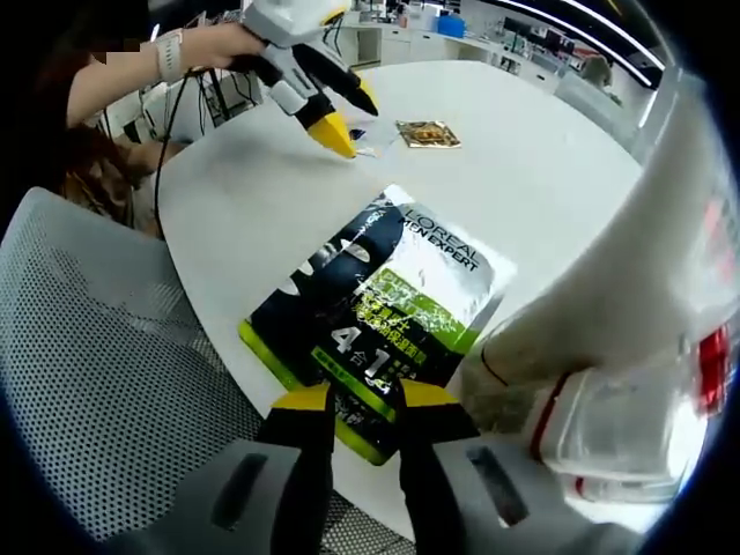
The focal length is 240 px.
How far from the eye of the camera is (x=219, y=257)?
0.535 ft

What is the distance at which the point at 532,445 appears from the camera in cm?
4.1

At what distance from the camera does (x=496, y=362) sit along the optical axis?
8.5cm

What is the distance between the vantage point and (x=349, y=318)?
137 millimetres

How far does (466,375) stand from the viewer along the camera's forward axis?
0.384 feet

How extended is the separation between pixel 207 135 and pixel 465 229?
1.284ft

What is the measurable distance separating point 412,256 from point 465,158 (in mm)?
144

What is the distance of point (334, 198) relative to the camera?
0.19 m

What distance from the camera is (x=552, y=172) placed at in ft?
0.72

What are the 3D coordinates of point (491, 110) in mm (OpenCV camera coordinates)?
(210, -282, 301)

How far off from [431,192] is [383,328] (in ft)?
0.41

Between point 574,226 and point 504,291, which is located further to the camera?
point 574,226

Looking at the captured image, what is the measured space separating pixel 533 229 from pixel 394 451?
0.20m

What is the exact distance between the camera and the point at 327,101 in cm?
16.9

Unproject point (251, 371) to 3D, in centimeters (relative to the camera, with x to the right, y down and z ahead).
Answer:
(-6.9, 5.6, 12.5)

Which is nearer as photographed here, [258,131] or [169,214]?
[169,214]

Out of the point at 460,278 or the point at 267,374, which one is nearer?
the point at 267,374

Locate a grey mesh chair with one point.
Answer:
[104,382]
